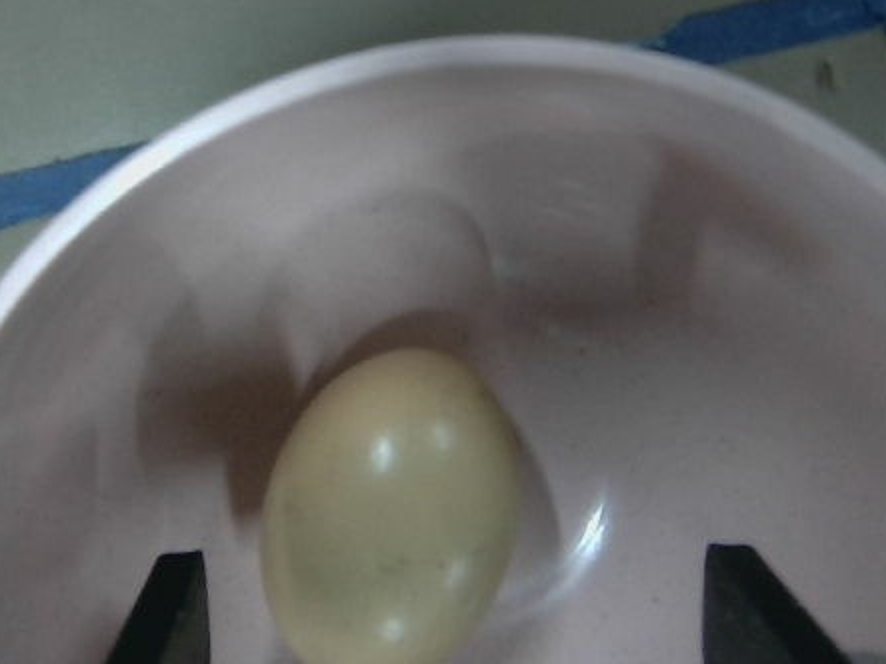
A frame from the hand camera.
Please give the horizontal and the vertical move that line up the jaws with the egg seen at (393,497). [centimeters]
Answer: 1.0cm to the left; 1.9cm up
